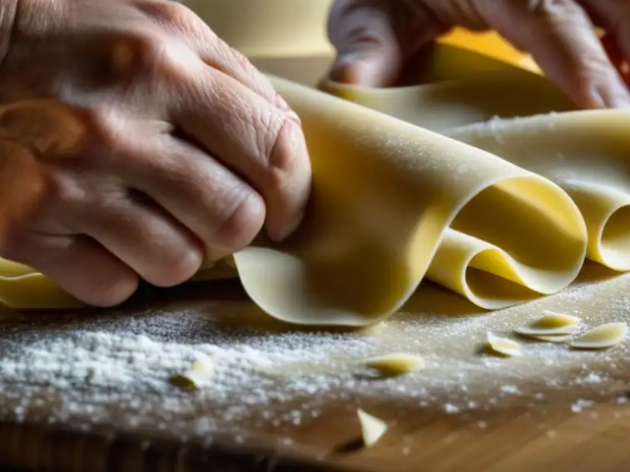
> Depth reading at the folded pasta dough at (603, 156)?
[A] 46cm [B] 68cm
[B]
